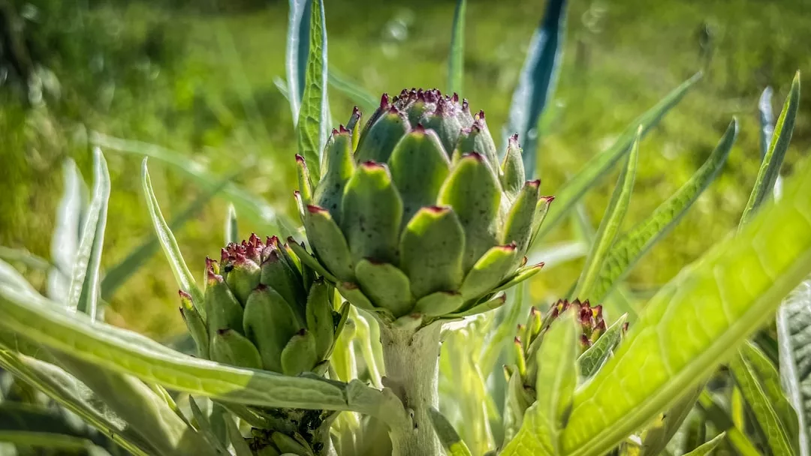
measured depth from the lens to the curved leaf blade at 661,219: 39.0 centimeters
